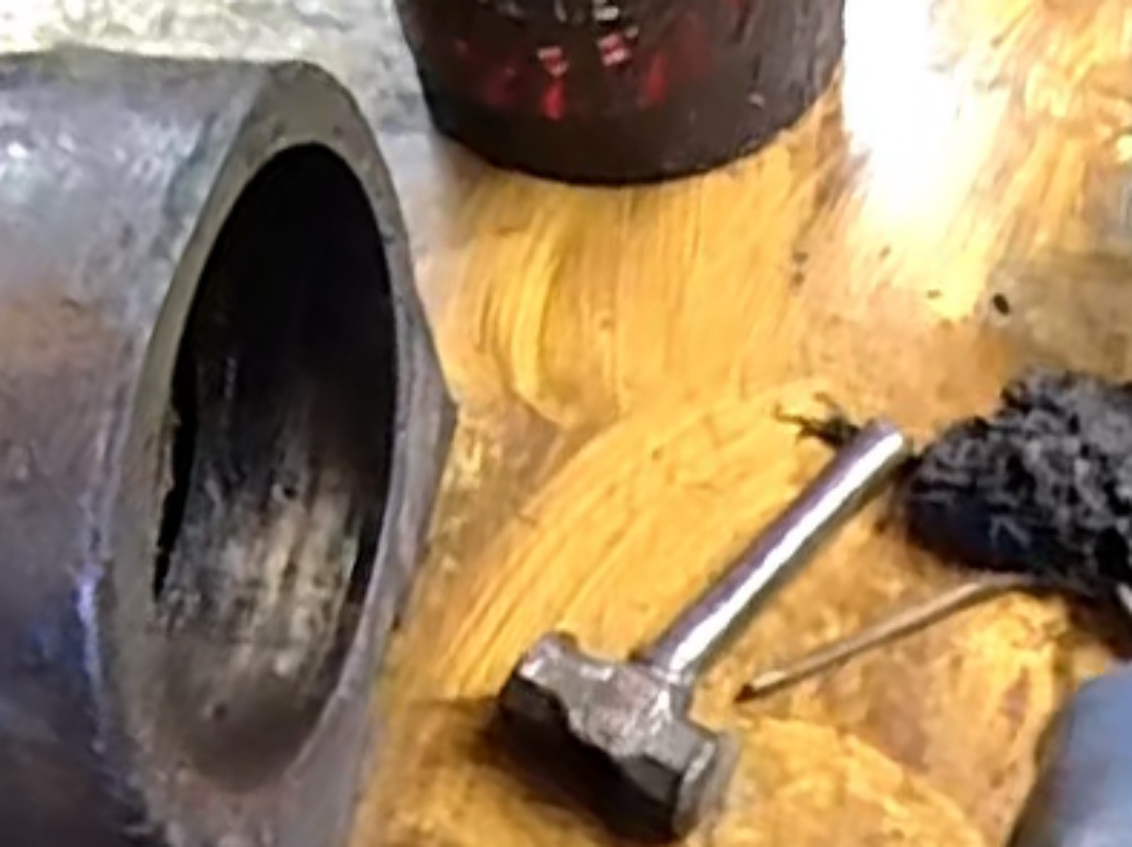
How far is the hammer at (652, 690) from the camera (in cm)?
77.1
